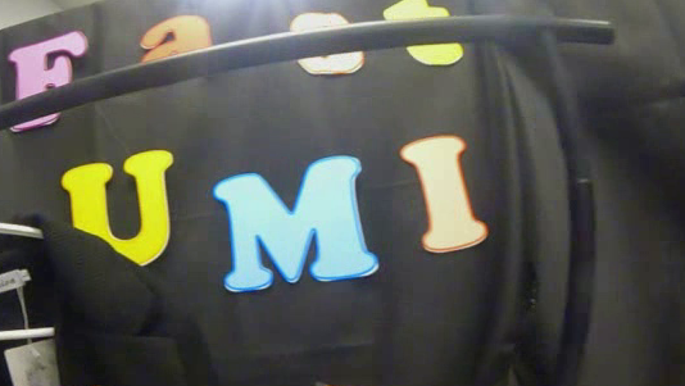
How much deeper does pixel (490,349) sit in the image than pixel (318,42)? Roughly is fine.
Answer:
705 millimetres
How far is pixel (513,1) to pixel (490,349)? Roughly is fine.
Answer:
1011 millimetres
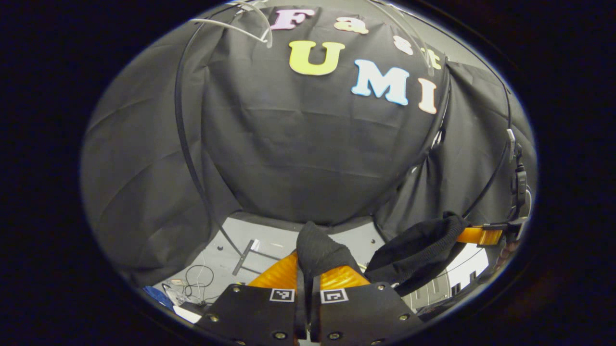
How much deeper does pixel (376,228) sit in the image than pixel (314,290)? Roughly is fine.
Answer:
1139 millimetres
How far is pixel (319,86) to pixel (286,203)? Roughly is fine.
Answer:
935 millimetres
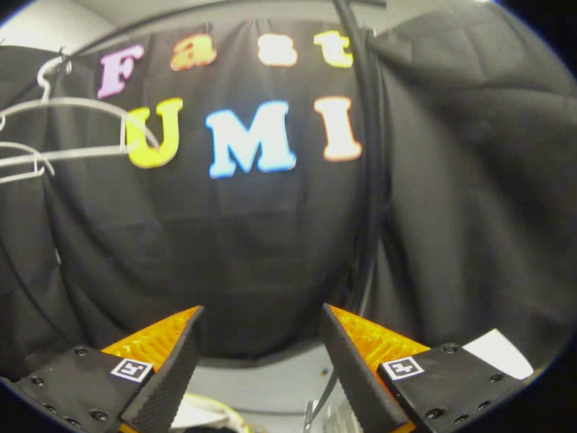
How much deeper does pixel (256,349) sit in the image than pixel (150,341)? Roughly is fine.
Answer:
936 millimetres
How far is pixel (256,349) to pixel (390,258)? Roughly is fine.
Answer:
824 millimetres
